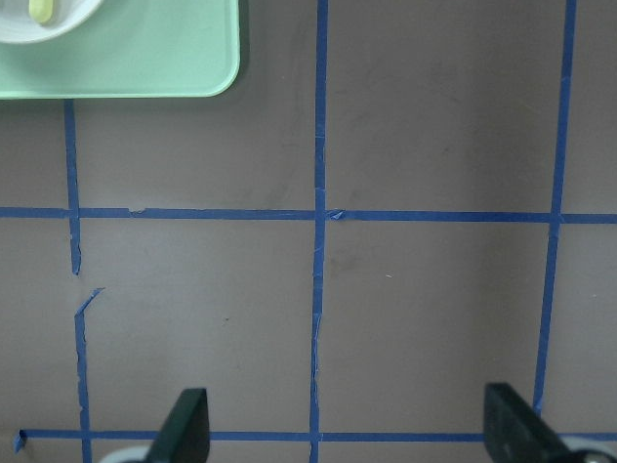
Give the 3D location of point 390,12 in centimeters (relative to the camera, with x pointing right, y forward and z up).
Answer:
(7.7, 42.6, 20.6)

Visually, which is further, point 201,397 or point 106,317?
point 106,317

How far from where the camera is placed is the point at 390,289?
0.465m

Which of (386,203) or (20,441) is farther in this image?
(20,441)

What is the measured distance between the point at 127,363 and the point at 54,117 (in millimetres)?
257

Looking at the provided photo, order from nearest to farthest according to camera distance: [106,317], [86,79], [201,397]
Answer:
[201,397], [86,79], [106,317]

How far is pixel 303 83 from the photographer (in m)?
0.434

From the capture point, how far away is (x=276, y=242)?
1.498 feet

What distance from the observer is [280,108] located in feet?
1.435

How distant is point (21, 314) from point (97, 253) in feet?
0.339

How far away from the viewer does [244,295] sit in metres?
0.464

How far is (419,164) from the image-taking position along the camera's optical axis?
0.447 metres

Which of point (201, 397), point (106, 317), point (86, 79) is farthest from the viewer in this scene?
point (106, 317)

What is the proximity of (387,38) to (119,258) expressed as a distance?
33.9cm

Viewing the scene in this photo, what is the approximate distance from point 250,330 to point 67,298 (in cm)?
18.9

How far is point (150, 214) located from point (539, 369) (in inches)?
17.14

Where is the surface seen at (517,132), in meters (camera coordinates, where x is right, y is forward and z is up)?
(0.205, 0.444, 0.097)

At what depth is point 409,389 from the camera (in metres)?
0.481

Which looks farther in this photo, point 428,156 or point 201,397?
point 428,156

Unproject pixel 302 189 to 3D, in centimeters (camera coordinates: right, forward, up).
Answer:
(-0.6, 44.9, 4.2)

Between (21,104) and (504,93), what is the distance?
464mm

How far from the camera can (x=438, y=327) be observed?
47.2cm

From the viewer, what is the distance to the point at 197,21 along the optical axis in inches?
16.72
